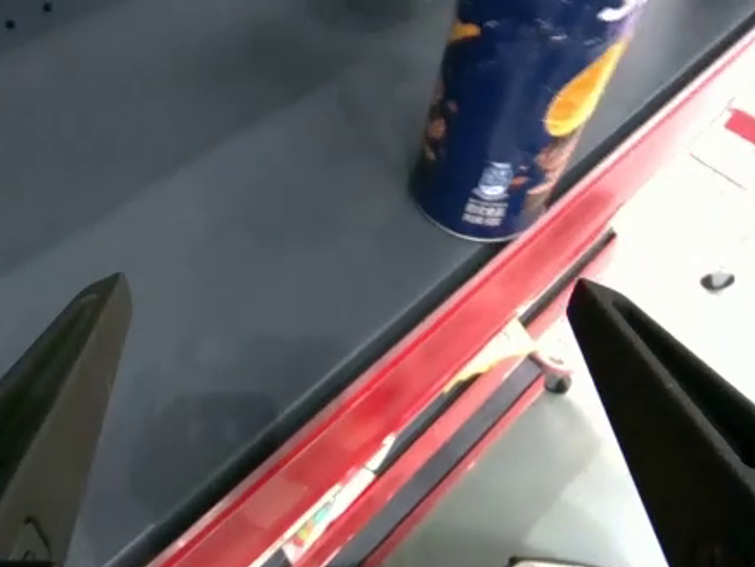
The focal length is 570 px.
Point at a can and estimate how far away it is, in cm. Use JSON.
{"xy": [532, 52], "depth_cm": 19.6}
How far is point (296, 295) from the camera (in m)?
0.254
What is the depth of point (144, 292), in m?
0.255
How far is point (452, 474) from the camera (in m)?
1.055
